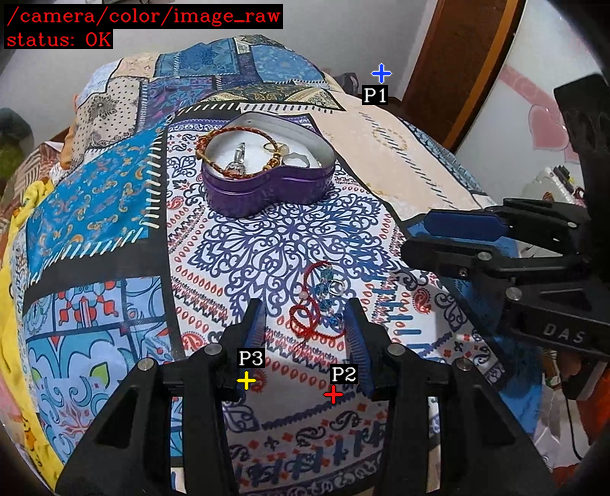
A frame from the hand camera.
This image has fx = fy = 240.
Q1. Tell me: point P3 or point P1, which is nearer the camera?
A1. point P3

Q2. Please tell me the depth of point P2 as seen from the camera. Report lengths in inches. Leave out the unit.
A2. 3.9

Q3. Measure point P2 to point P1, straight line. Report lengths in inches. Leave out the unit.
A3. 87.1

